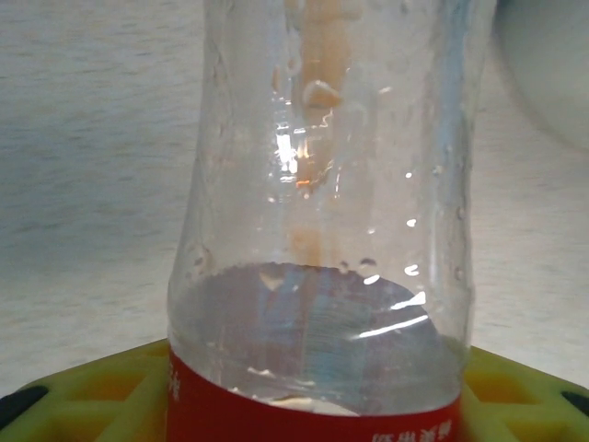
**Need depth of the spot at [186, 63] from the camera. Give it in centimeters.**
That's 26.5 centimeters.

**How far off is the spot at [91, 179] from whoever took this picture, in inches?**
8.7 inches.

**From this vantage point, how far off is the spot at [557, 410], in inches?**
Approximately 2.2 inches.

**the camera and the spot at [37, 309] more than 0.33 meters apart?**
Nope

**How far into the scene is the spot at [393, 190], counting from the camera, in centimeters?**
Estimated at 31.2 centimeters.

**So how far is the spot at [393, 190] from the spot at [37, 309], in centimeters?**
Roughly 26.7 centimeters in a straight line.

